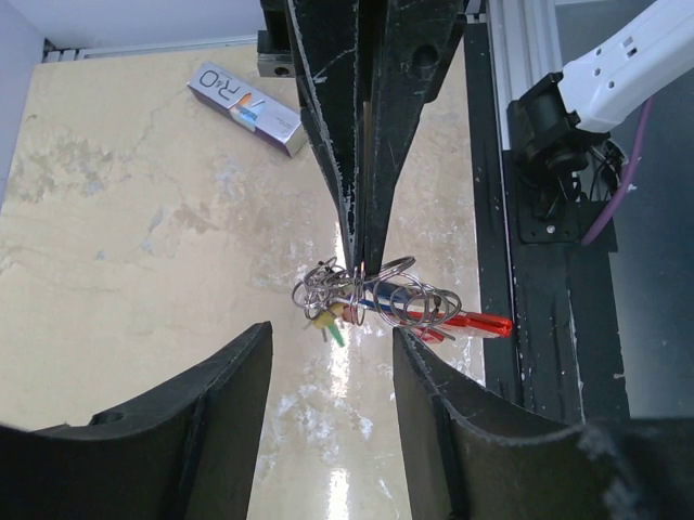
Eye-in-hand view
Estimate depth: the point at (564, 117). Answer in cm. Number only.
40.1
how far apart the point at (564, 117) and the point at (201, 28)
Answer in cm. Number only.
58.9
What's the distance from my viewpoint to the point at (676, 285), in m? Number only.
0.488
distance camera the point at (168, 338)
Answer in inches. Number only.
21.9
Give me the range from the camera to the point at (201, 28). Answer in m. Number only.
0.687
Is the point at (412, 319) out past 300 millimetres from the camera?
no
